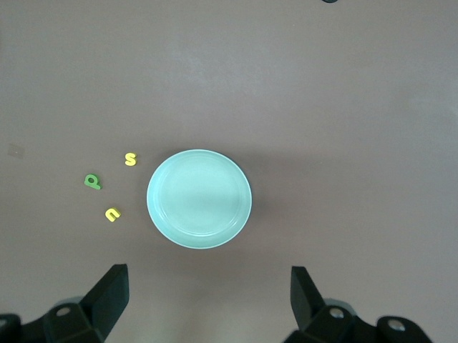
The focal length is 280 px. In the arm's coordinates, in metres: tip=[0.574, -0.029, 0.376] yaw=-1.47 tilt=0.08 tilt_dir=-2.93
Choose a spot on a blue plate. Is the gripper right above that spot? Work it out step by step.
Blue plate: at (199, 192)
Going straight down, the gripper lands at: (221, 165)
Error right in the image: about -0.044 m
Error up in the image: about -0.053 m
Image right, in the arm's axes = (cos(yaw), sin(yaw)) = (cos(-1.47), sin(-1.47)) = (0.101, -0.995)
Image up, in the arm's axes = (-sin(yaw), cos(yaw)) = (0.995, 0.101)
Move = error right * image right + error up * image up = -0.044 * (0.101, -0.995) + (-0.053) * (0.995, 0.101) = (-0.057, 0.038) m
New position = tip + move = (0.574, -0.029) + (-0.057, 0.038) = (0.517, 0.009) m
Distance to move = sqrt((-0.057)^2 + 0.038^2) = 0.069 m
Lined up (within 0.02 m)? 0.069 >= 0.02, so no
